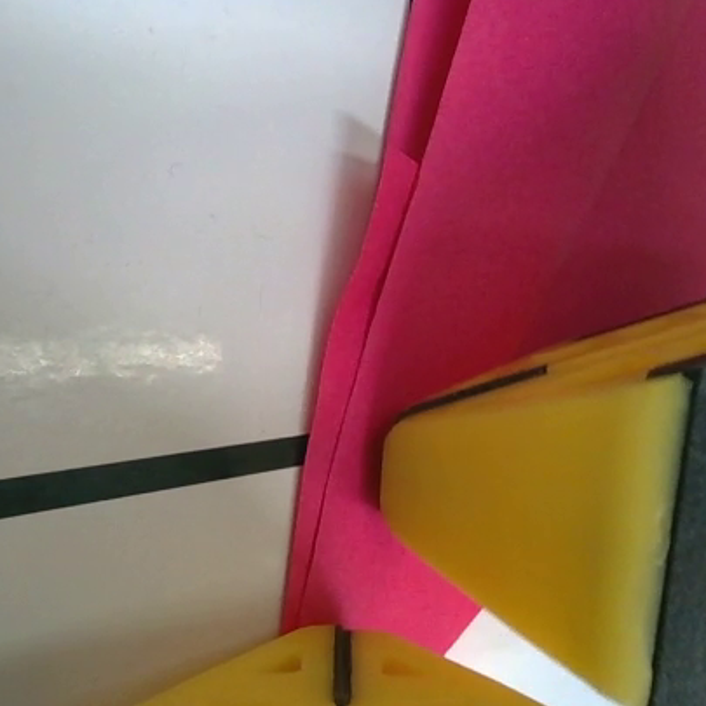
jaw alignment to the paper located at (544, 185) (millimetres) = 33 to the right, then 56 up
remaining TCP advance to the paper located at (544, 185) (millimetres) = 49
